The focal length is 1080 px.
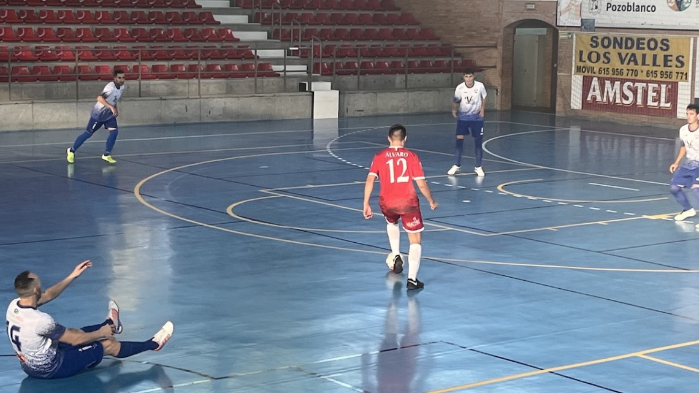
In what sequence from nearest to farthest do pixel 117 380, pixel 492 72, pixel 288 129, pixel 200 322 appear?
pixel 117 380 < pixel 200 322 < pixel 288 129 < pixel 492 72

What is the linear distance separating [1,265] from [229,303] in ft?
11.0

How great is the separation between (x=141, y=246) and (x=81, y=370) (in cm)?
535

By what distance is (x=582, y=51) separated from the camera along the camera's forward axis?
35.3 meters

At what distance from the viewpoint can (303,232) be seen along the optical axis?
1552 centimetres

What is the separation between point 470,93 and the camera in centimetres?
2144

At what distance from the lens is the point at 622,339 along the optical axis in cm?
1025

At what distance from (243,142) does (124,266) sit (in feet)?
44.7

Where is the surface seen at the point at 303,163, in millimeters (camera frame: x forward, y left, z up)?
(22953, 987, 706)

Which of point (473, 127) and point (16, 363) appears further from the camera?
point (473, 127)

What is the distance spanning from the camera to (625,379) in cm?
903

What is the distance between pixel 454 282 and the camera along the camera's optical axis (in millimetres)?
12602

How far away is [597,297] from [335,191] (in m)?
8.01

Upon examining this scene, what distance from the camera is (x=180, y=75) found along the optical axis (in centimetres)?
3209

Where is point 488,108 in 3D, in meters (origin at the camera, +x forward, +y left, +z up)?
(37.59, -4.87, 3.08)

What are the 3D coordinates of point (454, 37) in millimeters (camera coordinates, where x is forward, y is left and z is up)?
(39156, -3825, 5777)

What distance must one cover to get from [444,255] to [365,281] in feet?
6.04

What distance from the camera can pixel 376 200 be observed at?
60.5 feet

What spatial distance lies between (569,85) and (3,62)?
59.1 feet

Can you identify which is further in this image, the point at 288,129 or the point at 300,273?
the point at 288,129

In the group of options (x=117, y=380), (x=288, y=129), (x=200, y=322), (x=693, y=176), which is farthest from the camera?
(x=288, y=129)

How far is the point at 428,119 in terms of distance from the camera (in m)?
33.9

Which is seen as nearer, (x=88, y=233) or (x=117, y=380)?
(x=117, y=380)
